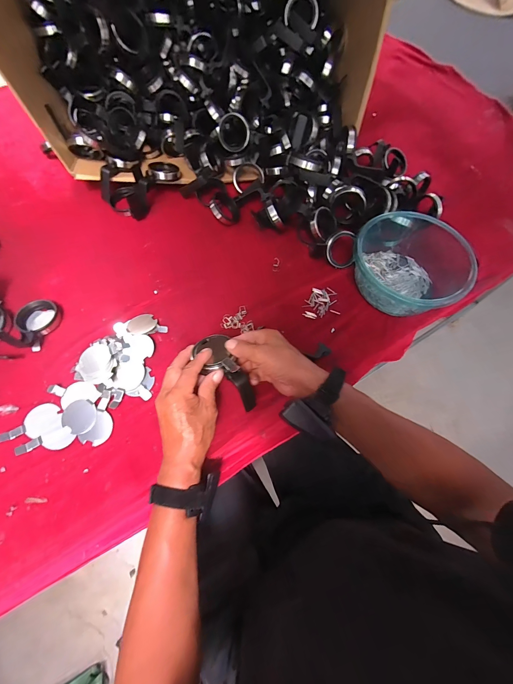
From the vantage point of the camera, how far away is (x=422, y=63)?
1.030 meters

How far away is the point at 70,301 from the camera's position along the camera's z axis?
1.868ft

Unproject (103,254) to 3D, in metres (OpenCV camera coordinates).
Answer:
(-0.330, -0.188, 0.622)

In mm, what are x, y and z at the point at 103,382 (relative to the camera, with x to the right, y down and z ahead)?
(-263, 70, 496)

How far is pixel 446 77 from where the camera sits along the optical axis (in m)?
0.988

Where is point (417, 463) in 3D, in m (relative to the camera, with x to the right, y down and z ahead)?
(0.194, 0.146, 0.347)

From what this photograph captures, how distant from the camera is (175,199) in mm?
706

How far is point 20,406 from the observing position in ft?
1.599

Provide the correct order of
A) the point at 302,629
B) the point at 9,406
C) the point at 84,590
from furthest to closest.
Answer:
the point at 84,590, the point at 9,406, the point at 302,629

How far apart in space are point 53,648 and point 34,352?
107.3cm

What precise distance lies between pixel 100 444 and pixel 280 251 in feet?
1.652

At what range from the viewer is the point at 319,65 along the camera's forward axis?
67.2 centimetres

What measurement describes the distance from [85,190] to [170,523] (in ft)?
2.481

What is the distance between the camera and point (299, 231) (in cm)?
65.0

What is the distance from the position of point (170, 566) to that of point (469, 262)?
2.272 ft

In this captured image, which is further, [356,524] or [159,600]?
[356,524]

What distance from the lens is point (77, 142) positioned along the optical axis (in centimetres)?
64.1

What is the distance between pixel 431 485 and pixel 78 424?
518 mm

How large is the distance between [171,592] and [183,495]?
0.094m

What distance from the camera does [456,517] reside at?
0.313m

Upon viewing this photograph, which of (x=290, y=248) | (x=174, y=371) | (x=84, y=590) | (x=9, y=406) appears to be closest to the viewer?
(x=174, y=371)

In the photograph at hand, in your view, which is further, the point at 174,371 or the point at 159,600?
the point at 174,371

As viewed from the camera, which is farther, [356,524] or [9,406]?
[9,406]
